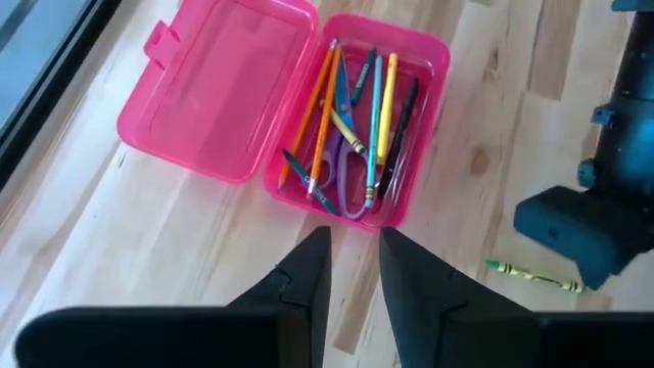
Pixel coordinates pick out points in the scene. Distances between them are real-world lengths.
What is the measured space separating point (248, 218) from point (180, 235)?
0.235 feet

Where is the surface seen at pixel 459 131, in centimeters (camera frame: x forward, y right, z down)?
(36.0, 14.2, -6.0)

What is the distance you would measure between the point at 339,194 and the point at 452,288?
0.876 feet

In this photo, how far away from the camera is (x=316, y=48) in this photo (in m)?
0.39

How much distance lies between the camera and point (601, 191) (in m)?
0.23

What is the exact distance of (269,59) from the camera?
389 mm

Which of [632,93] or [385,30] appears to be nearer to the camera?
[632,93]

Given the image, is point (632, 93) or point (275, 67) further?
point (275, 67)

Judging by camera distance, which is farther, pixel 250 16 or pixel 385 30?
pixel 250 16

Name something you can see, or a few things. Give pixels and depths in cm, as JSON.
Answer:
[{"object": "open supply box", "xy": [230, 158], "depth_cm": 35.7}]

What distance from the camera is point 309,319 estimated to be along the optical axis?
0.199ft

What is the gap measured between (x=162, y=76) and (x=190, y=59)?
37 millimetres

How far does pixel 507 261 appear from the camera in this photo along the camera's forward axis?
323mm

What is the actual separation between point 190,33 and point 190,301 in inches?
12.19

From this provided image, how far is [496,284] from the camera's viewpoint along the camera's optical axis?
317mm

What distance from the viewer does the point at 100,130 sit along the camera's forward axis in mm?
369

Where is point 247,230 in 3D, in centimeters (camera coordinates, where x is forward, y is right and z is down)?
(33.7, -8.3, 4.5)

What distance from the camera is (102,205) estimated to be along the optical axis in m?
0.35
